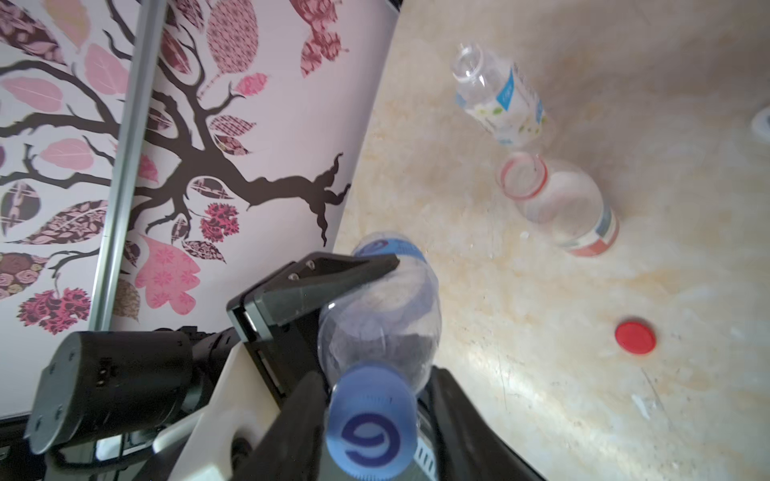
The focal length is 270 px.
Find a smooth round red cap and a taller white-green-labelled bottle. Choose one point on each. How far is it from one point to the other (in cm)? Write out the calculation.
Smooth round red cap: at (634, 337), depth ≈ 28.7 cm
Taller white-green-labelled bottle: at (500, 105), depth ≈ 27.5 cm
Offset in the image plane ≈ 27.1 cm
Depth offset = 28.7 - 27.5 = 1.2 cm
Straight-line distance = √(offset in the image plane² + depth offset²) = √(27.1² + 1.2²) = 27.1 cm
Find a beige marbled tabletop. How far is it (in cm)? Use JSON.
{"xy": [542, 395], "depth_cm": 34.2}
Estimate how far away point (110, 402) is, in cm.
15.1
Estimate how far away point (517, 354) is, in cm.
37.0
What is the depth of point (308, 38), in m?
0.61
